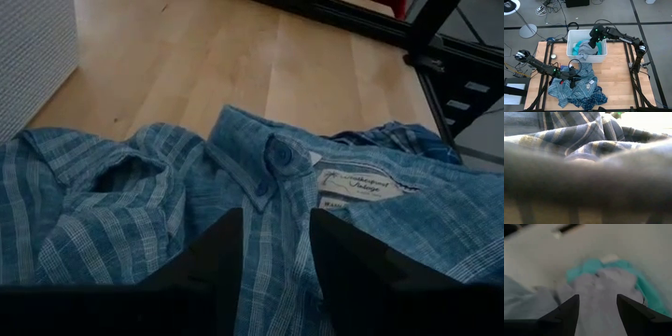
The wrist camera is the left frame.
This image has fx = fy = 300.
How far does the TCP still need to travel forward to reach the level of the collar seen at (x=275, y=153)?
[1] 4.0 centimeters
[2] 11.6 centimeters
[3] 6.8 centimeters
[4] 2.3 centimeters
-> 3
